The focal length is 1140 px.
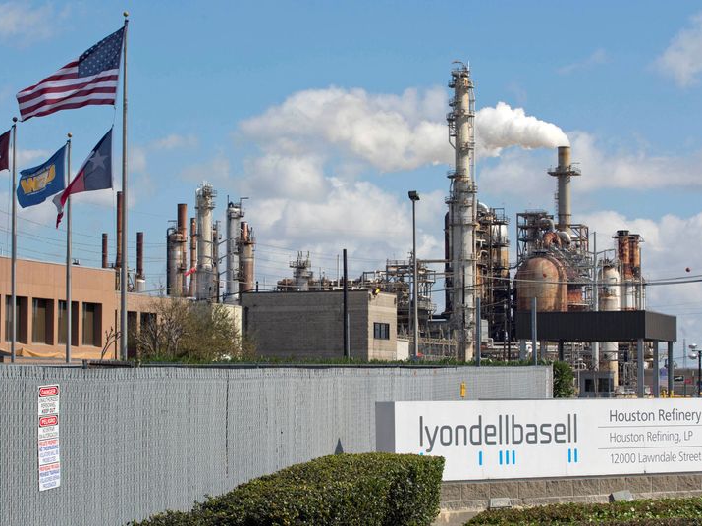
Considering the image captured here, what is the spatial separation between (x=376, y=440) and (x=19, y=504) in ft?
31.5

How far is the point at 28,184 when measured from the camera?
3284cm

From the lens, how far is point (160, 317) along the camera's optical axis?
56.6 meters

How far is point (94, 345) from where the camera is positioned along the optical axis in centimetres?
5654

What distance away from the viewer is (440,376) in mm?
27759

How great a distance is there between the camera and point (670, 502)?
19671 millimetres

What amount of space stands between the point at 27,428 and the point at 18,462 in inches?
15.7

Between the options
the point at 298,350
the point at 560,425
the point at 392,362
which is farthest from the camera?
the point at 298,350

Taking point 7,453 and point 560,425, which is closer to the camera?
point 7,453

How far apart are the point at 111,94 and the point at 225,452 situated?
12306 mm

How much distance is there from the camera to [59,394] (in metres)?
12.4

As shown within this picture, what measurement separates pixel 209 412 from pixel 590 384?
202ft

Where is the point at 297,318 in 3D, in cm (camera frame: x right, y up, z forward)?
(-350, -360, 7357)

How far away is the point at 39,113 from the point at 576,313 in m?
28.4

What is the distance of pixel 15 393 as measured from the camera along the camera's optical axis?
1153cm

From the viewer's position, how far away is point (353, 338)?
72.7 m

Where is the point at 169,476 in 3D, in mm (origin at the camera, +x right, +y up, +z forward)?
(-2364, -2780, 14781)

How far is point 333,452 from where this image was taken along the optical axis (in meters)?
20.5

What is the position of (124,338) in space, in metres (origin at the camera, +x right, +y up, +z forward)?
(-5.48, -1.82, 27.45)

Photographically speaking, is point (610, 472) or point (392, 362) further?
point (392, 362)

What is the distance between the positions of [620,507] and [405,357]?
6100 centimetres

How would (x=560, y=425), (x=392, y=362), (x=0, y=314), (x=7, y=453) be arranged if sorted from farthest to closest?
(x=0, y=314) → (x=392, y=362) → (x=560, y=425) → (x=7, y=453)

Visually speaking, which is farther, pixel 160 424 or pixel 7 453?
pixel 160 424
